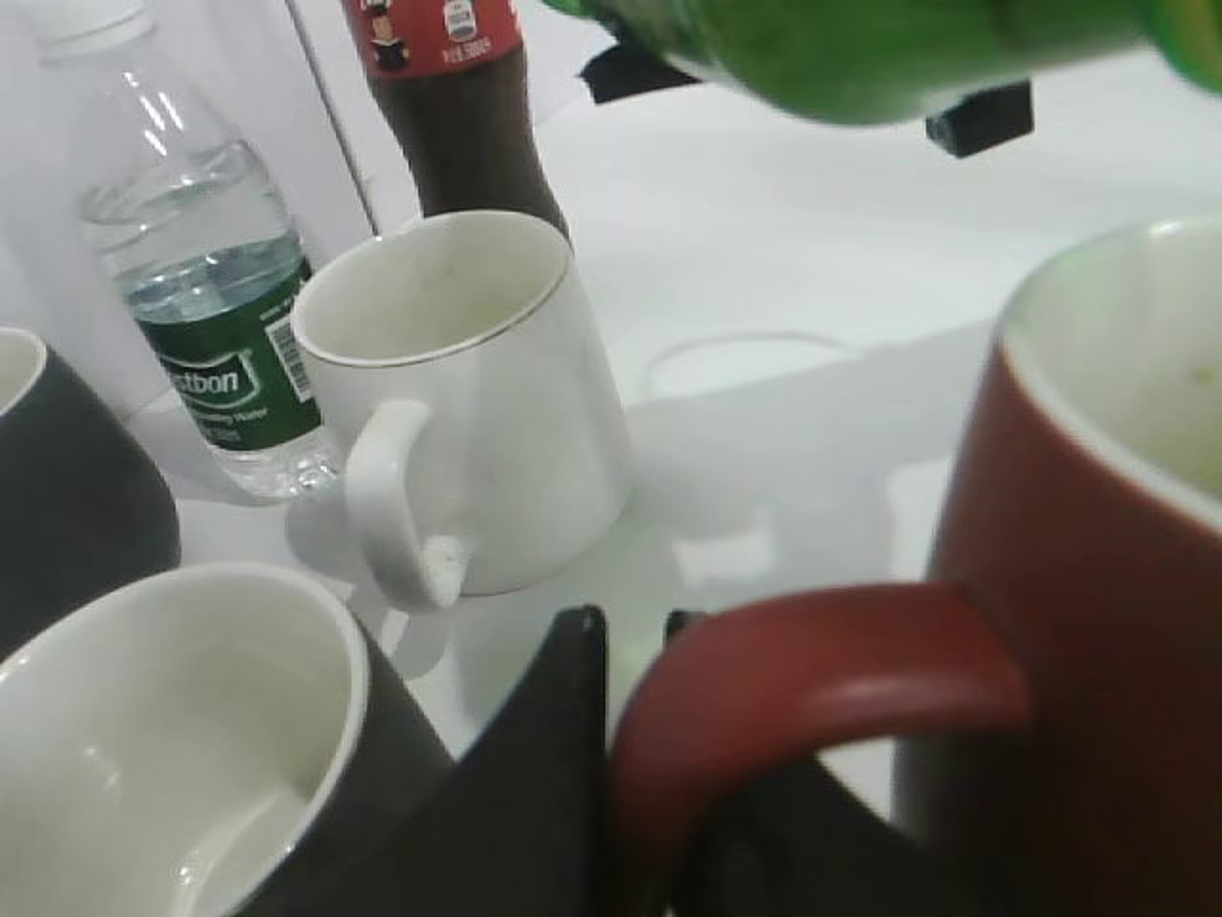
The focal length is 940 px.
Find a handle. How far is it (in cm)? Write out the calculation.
Pixel: (804, 690)
Opposite edges: (612, 773), (985, 620)
Span in the image = √((985 - 612)² + (773 - 620)²) = 403 px
True span ≈ 3.2 cm
Depth = focal length · true span / span in the image = 940 · 3.2 / 403 = 7.5 cm
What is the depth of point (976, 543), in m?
0.078
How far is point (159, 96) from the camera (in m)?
0.277
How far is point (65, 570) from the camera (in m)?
0.274
